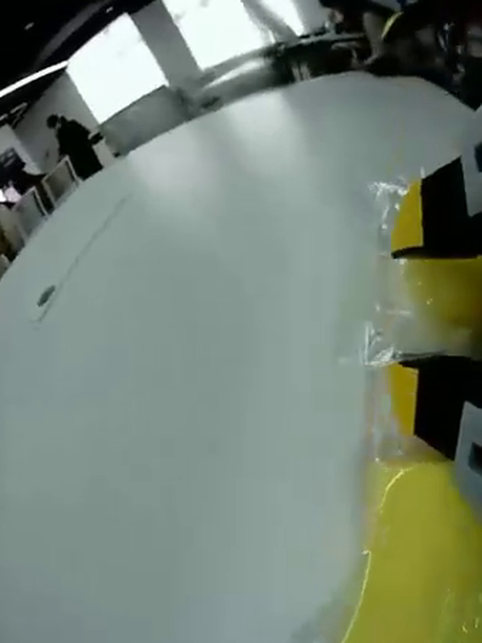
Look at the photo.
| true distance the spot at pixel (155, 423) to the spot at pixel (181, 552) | 3.0 inches |
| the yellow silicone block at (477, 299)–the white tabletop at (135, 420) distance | 8.0 inches |
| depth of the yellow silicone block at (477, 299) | 4.7 inches |
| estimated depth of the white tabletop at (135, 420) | 6.7 inches |
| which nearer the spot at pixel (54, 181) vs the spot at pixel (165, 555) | the spot at pixel (165, 555) |
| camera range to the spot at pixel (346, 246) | 7.1 inches |
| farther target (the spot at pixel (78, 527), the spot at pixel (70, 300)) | the spot at pixel (70, 300) |
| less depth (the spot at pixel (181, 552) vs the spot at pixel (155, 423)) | the spot at pixel (181, 552) |
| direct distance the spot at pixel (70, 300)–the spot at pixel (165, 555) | 11.7 inches |
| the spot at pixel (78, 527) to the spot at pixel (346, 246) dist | 9.9 inches |
